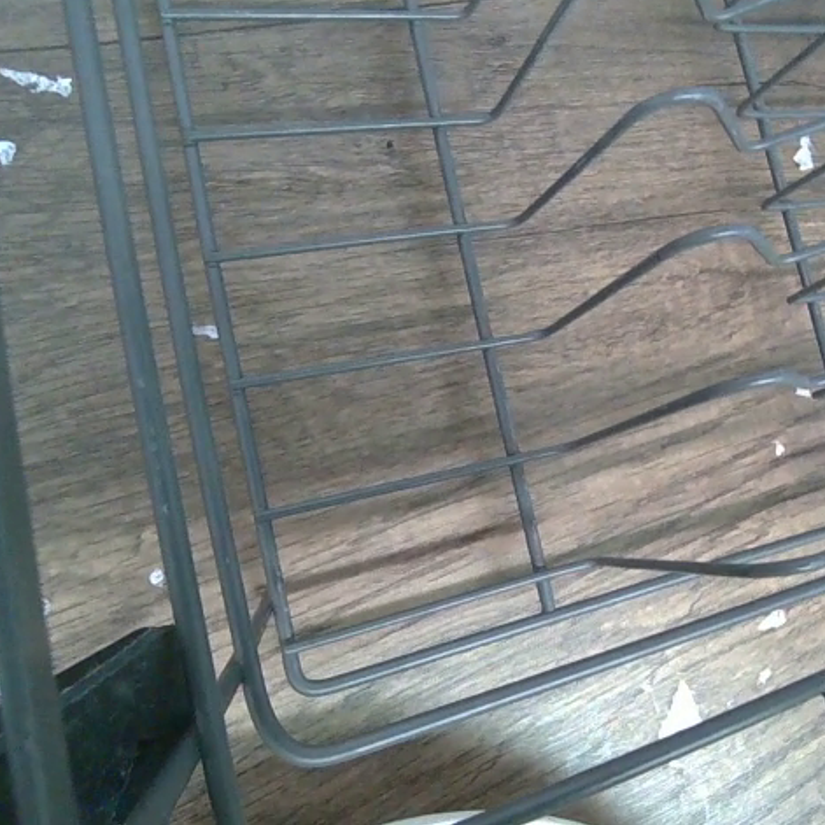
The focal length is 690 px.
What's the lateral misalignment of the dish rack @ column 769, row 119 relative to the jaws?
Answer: 92 millimetres right
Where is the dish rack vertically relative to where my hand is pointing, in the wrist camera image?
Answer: 65 millimetres up
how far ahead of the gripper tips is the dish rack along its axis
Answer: 189 millimetres
